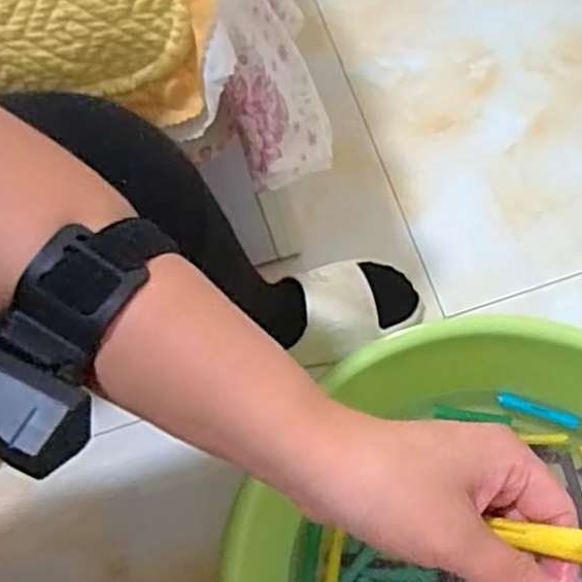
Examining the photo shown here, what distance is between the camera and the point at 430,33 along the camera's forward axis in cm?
98.0

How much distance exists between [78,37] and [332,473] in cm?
34.7

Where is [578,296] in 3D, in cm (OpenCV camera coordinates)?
(33.8, 0.6, 80.0)

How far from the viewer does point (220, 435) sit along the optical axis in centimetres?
29.2

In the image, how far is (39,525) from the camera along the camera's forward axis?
775mm

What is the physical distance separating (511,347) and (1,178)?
18.04 inches

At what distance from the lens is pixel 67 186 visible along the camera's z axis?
30.8 centimetres

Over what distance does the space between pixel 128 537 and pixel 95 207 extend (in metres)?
0.55

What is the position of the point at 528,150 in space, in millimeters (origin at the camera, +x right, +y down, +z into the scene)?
(308, -179, 900)

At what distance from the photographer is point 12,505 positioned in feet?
2.58

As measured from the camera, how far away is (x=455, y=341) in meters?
0.64

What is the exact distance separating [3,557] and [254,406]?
1.964 feet

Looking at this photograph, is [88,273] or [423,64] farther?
[423,64]

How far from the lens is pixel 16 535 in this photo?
774 millimetres

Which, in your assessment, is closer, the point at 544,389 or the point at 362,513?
the point at 362,513

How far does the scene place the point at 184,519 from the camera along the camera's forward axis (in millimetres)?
762

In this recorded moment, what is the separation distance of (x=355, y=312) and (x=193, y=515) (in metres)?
0.27

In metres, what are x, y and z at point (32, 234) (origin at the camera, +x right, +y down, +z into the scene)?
(-0.096, -0.020, 0.303)

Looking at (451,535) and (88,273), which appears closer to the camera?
(451,535)

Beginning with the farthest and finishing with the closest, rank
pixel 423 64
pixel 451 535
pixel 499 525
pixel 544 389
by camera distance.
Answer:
pixel 423 64, pixel 544 389, pixel 499 525, pixel 451 535

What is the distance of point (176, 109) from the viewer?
0.54 meters

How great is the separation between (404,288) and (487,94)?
1.030ft

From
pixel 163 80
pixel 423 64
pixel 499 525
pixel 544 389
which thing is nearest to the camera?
pixel 499 525
